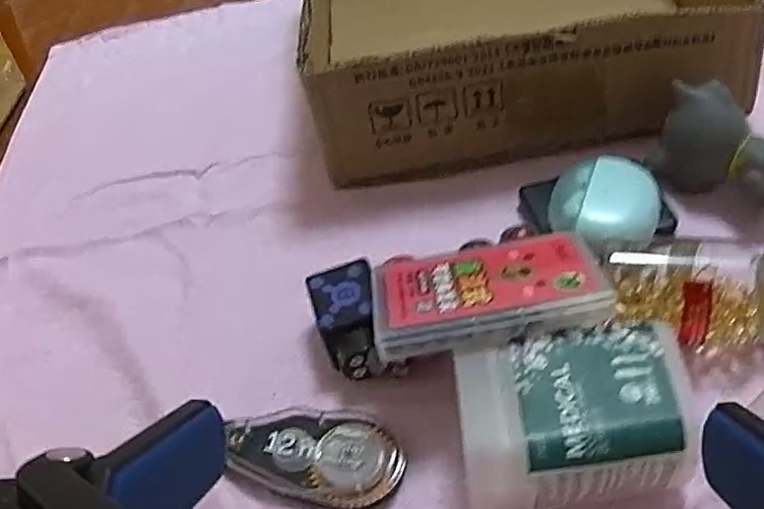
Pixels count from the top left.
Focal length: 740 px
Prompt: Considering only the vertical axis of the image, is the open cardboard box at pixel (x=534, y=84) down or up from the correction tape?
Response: Up

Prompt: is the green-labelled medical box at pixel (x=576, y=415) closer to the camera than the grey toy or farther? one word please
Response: Closer

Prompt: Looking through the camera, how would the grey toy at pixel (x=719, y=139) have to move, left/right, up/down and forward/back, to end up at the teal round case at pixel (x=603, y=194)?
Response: 6.3 centimeters to the left; 2.9 centimeters down; 1.6 centimeters back

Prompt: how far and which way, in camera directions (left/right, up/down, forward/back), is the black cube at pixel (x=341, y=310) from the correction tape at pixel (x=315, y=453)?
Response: 0.6 centimeters to the right; 5.3 centimeters up; 3.0 centimeters forward

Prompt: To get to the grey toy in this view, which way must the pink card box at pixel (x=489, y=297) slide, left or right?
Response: Right

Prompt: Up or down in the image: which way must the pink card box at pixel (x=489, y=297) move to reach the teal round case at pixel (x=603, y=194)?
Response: Up

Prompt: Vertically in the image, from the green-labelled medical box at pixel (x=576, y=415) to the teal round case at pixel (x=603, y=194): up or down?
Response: Up

